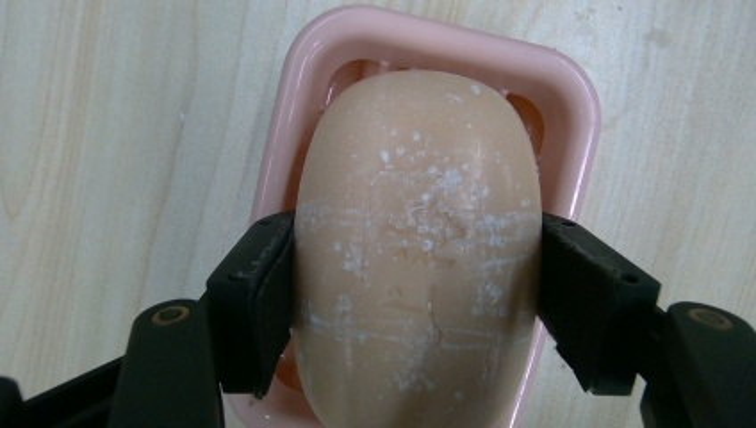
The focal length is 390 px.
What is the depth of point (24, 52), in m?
0.13
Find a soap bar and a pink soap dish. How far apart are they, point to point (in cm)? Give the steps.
Soap bar: at (418, 223), depth: about 7.3 cm
Pink soap dish: at (362, 40), depth: about 10.2 cm
Gap in the image plane: about 4.9 cm
Depth gap = 10.2 - 7.3 = 2.9 cm
Total distance = sqrt(gap in the image plane^2 + depth gap^2) = sqrt(4.9^2 + 2.9^2) = 5.7 cm
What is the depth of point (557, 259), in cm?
8.1
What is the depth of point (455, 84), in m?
0.08
